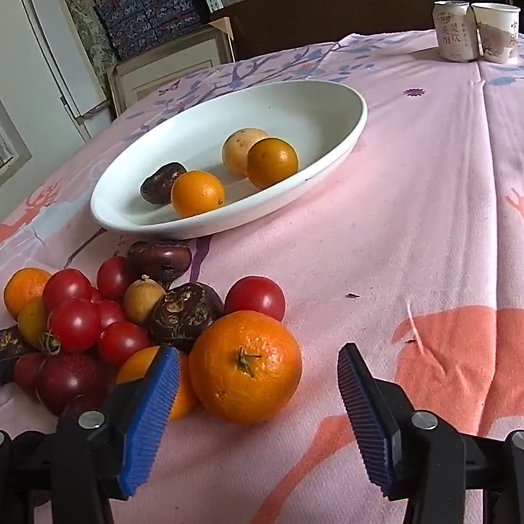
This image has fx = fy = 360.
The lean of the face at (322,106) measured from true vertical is 53 degrees.
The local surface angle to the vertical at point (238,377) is 47 degrees.
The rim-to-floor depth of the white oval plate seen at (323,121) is 32 mm.
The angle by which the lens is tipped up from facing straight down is 52 degrees.
